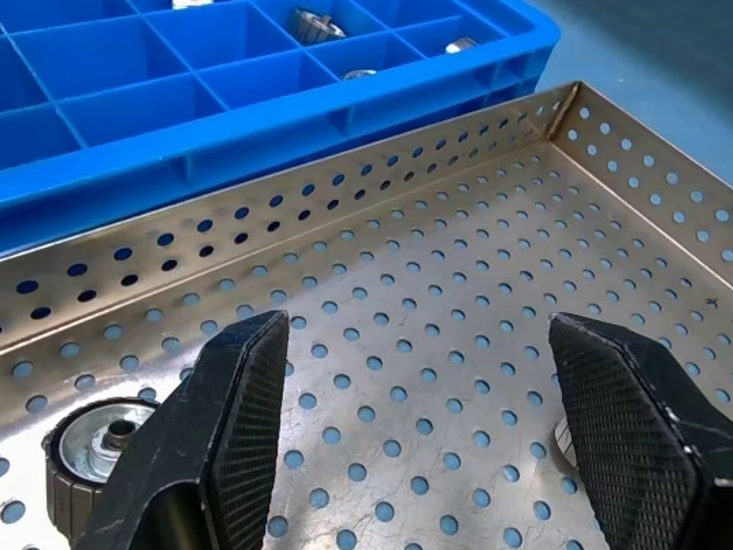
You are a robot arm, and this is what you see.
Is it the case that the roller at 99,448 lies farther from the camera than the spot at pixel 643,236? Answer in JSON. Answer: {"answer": false}
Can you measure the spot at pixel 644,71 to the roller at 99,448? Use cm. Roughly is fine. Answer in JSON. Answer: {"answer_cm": 43}
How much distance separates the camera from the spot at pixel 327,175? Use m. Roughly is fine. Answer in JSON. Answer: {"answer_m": 0.22}
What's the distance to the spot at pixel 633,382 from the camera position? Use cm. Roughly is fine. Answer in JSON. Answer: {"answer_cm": 7}
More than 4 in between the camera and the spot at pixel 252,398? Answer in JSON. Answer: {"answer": false}
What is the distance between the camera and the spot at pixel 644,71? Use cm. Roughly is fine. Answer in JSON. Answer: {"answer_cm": 40}
